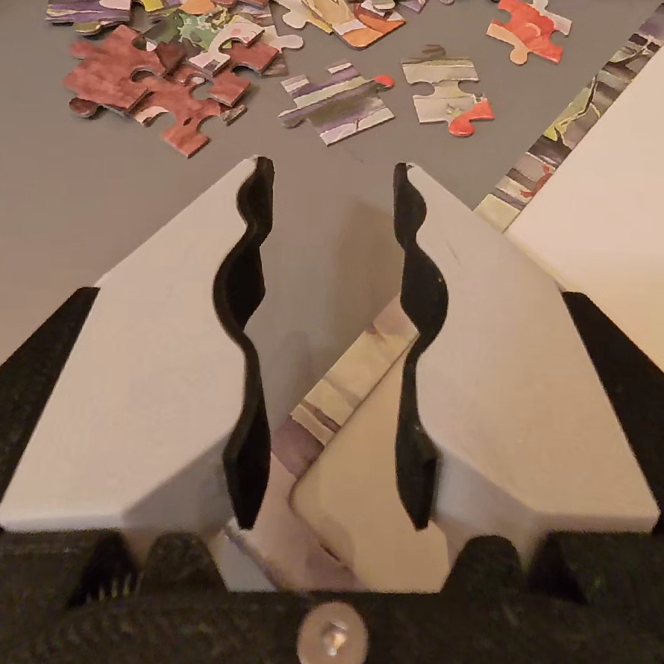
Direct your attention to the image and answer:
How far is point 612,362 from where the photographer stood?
0.276 feet

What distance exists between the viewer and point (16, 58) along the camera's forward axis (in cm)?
20.7

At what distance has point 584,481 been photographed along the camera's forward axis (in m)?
0.071

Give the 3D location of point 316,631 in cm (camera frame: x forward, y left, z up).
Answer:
(5.7, 0.1, -2.4)

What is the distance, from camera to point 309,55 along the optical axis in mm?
225

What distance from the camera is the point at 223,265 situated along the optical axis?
100 millimetres

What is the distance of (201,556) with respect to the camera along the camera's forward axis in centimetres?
6.4

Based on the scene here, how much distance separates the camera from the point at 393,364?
0.185 metres

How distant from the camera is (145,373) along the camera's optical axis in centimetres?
8.3

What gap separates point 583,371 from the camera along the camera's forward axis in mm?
83
